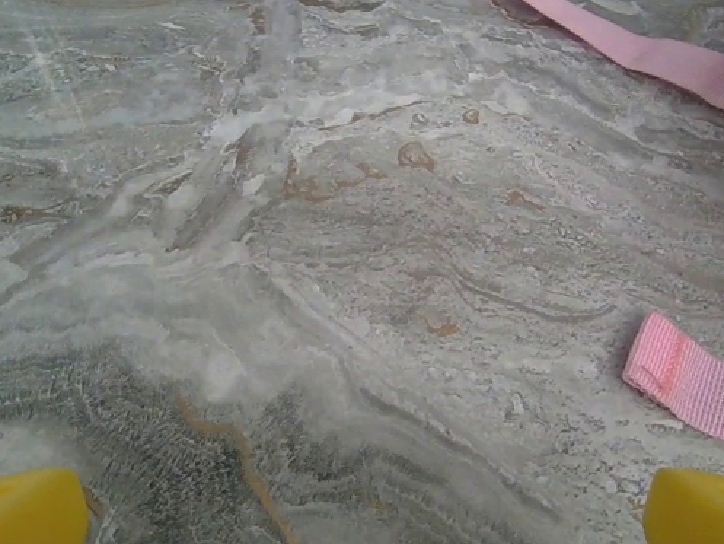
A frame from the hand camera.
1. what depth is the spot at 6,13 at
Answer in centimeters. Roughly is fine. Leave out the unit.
27
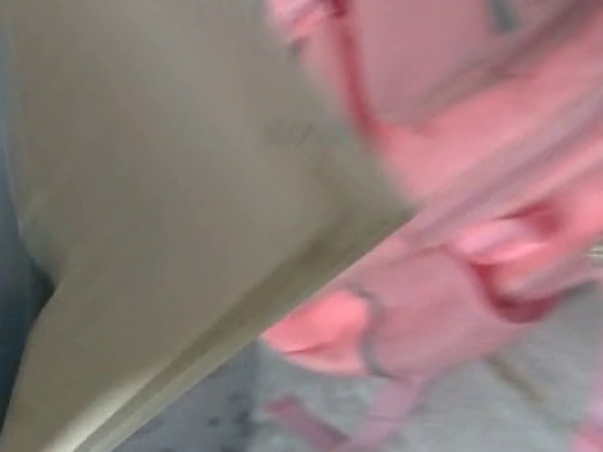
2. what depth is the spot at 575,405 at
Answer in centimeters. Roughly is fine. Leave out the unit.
38
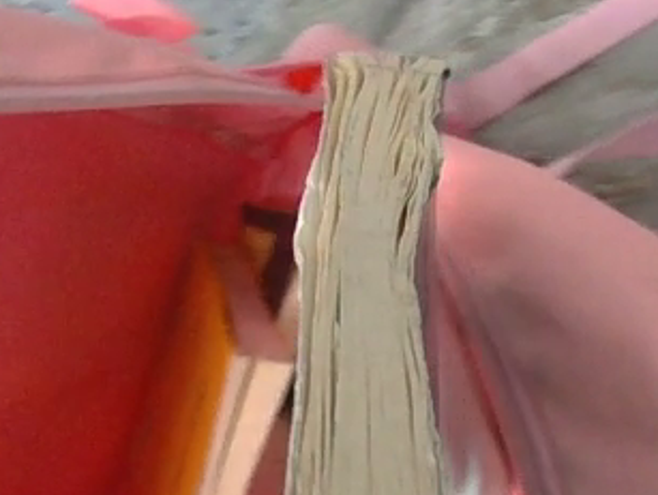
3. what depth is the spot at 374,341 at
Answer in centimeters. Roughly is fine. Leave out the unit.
7
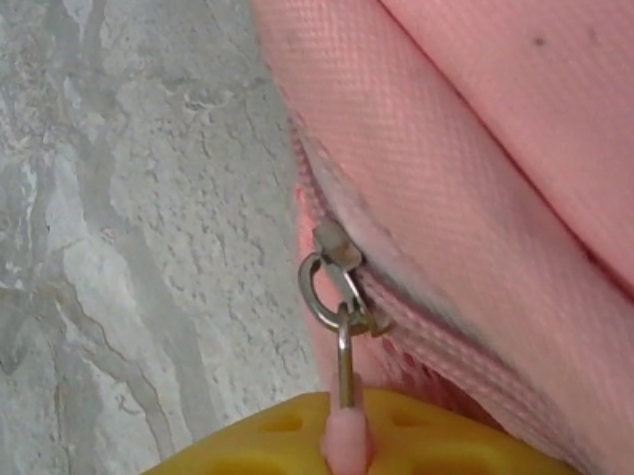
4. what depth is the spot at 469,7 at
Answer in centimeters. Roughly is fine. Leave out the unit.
6
